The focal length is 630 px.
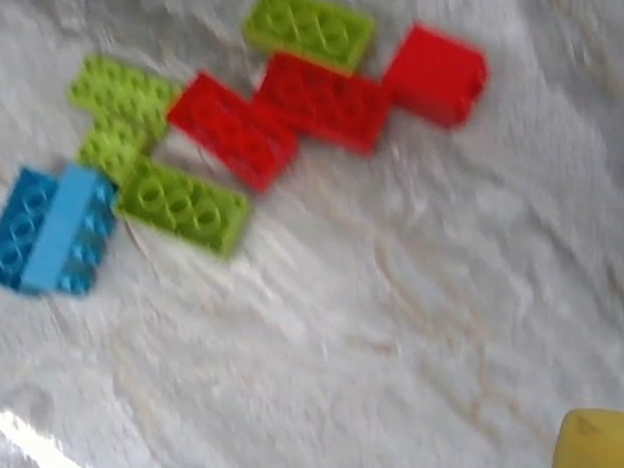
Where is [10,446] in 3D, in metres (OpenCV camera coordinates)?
(-0.156, 0.110, 0.313)

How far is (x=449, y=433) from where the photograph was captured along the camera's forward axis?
0.296 metres

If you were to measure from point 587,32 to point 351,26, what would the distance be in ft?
0.389

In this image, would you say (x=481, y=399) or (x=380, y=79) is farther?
(x=380, y=79)

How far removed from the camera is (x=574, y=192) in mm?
313

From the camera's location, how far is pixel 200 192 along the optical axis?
31.1 centimetres

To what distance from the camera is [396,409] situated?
0.300m

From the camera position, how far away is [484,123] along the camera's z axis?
324 mm

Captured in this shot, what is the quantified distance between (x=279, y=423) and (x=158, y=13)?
0.238 meters

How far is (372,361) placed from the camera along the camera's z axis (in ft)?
1.002

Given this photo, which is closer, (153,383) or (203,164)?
(153,383)

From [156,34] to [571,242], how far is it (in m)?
0.246

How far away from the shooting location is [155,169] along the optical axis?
31.5 cm

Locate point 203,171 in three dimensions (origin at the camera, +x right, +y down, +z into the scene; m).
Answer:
(-0.059, -0.034, 0.332)

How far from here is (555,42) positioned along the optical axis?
12.96 inches

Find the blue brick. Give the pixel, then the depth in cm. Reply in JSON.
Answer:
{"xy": [49, 232], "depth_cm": 30.1}

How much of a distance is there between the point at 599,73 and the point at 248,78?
17.7cm
